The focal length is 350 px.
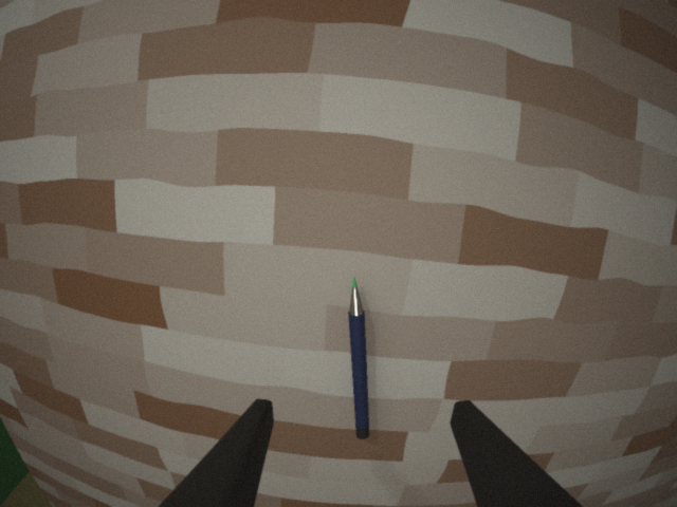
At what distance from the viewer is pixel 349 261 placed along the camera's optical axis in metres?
0.155

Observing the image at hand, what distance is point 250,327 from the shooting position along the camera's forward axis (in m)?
0.166

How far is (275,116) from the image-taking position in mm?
140

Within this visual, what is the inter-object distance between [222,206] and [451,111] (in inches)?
4.27

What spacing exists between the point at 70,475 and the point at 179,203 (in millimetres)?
318

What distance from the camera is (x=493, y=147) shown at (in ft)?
0.456

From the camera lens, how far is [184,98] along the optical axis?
0.138 meters

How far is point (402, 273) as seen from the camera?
0.156 meters

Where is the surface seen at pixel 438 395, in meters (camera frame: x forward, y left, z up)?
(0.173, -0.054, -0.076)

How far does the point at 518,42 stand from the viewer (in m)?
0.125

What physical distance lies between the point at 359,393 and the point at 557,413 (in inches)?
5.24

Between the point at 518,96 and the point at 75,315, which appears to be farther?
the point at 75,315

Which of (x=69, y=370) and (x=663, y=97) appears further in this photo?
(x=69, y=370)

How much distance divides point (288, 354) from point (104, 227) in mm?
118

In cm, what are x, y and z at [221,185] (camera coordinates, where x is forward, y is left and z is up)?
(14.8, 5.2, 3.0)

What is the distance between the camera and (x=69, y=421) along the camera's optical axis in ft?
0.657
